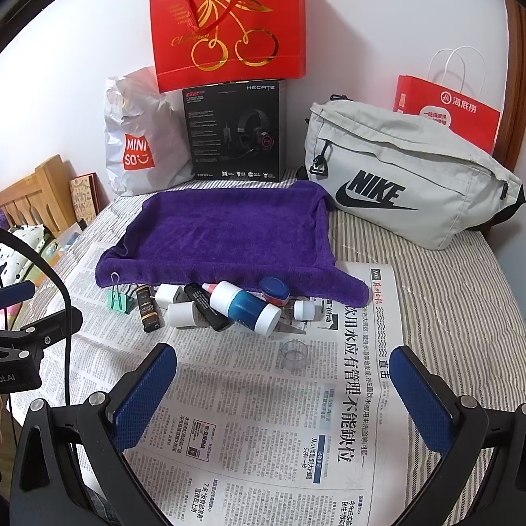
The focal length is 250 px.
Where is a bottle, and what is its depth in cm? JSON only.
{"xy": [229, 299], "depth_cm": 26.4}
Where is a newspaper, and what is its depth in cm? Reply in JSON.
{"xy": [245, 440], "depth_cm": 19.2}
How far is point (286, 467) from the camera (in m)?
0.17
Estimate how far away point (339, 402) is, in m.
0.22
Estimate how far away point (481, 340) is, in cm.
25.4
